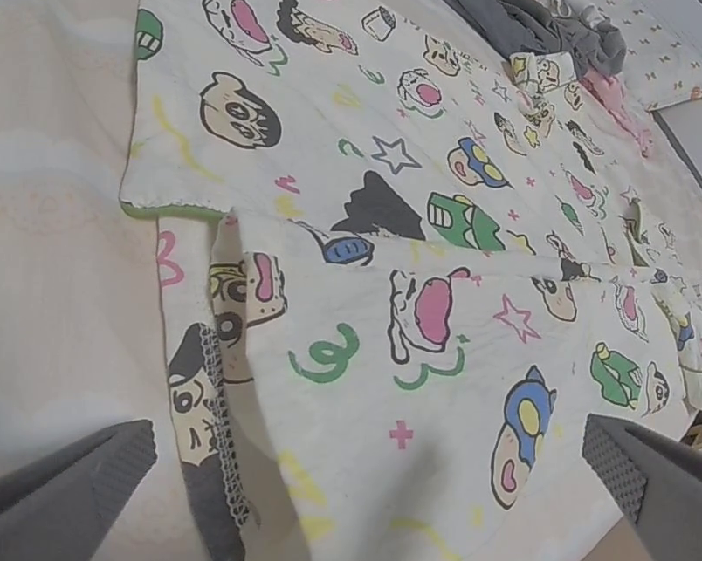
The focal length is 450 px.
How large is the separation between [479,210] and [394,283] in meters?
0.112

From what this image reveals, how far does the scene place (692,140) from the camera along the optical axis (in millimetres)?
1257

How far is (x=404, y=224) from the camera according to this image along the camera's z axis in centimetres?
19.8

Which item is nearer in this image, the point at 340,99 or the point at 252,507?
the point at 252,507

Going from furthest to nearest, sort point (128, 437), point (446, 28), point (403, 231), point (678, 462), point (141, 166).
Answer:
1. point (446, 28)
2. point (403, 231)
3. point (141, 166)
4. point (128, 437)
5. point (678, 462)

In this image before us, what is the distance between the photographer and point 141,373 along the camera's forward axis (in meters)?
0.117

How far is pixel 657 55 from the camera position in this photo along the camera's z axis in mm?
1188

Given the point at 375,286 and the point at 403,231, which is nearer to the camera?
the point at 375,286

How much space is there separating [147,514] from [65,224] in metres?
0.081

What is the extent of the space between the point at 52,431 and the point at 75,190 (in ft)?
0.229

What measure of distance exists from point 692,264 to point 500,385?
2.207ft

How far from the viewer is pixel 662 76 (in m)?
1.159

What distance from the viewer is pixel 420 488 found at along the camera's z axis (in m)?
0.120

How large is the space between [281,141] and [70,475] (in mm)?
149

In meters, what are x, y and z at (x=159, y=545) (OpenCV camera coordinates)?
(-0.046, 0.066, 0.100)

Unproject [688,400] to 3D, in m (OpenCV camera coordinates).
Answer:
(0.303, 0.120, 0.352)

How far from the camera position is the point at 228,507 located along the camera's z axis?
11.4 centimetres

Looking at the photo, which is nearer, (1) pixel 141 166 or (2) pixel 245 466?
(2) pixel 245 466

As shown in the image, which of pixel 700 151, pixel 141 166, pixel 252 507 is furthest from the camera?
pixel 700 151

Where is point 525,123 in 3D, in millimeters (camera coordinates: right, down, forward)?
(163, -143, 387)

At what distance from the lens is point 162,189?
0.456ft

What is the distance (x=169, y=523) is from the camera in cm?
10.4

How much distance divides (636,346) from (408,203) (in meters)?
0.195
